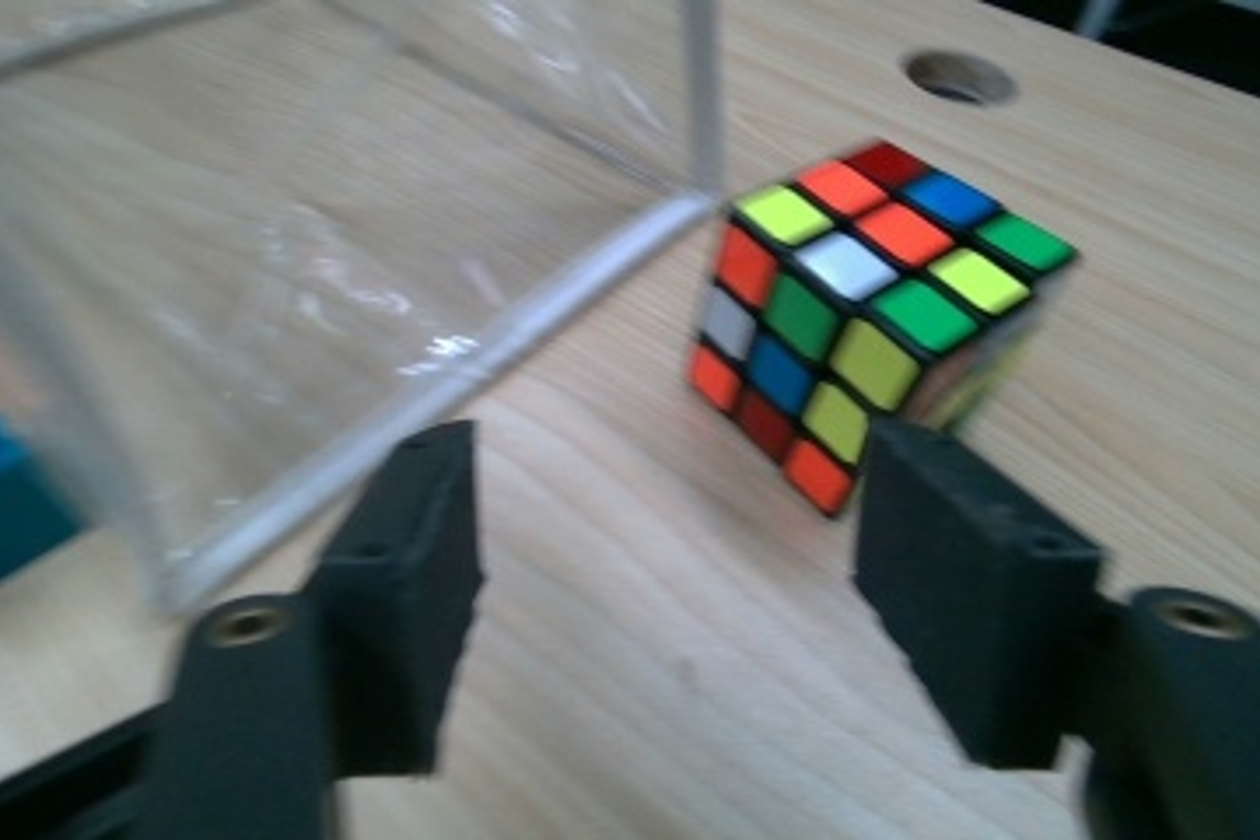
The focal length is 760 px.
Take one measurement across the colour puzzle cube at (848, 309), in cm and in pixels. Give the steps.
Actual span ≈ 7.5 cm
Endpoints: (740, 421), (969, 185)
Span in pixels = √((969 − 740)² + (421 − 185)²) = 329 px
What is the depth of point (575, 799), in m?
0.141
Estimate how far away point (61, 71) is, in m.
0.289
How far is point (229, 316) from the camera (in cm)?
21.3
